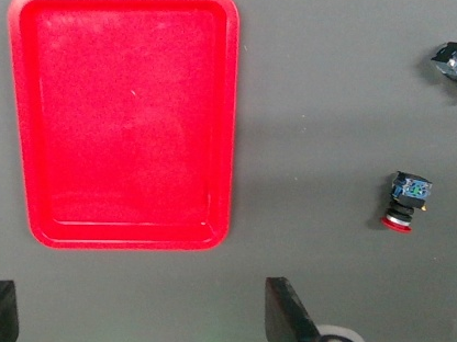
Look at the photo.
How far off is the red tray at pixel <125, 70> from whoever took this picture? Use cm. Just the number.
53.0
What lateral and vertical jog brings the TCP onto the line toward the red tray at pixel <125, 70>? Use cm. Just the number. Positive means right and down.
-4.4, -12.4
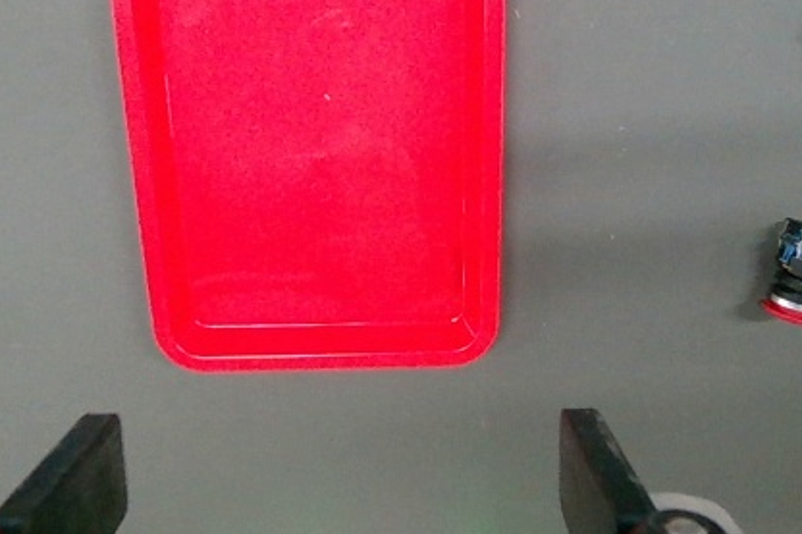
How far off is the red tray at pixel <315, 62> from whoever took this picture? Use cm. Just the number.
54.1
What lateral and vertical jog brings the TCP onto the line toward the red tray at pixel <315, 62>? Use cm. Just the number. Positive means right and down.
-4.6, -11.2
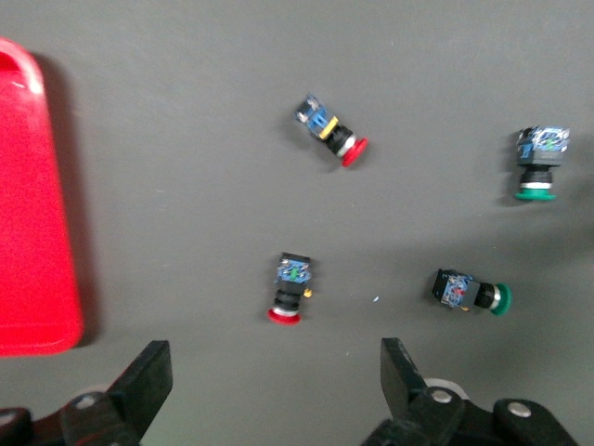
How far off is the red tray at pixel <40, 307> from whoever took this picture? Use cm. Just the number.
41.9
